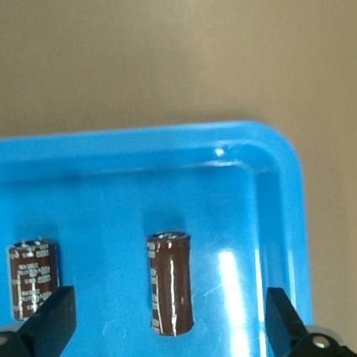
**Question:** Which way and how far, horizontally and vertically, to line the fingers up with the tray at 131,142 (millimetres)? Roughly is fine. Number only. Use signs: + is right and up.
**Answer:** -26, 84

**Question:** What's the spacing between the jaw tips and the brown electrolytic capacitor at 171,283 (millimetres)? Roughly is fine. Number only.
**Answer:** 33

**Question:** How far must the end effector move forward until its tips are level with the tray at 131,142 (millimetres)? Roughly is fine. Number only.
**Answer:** 38

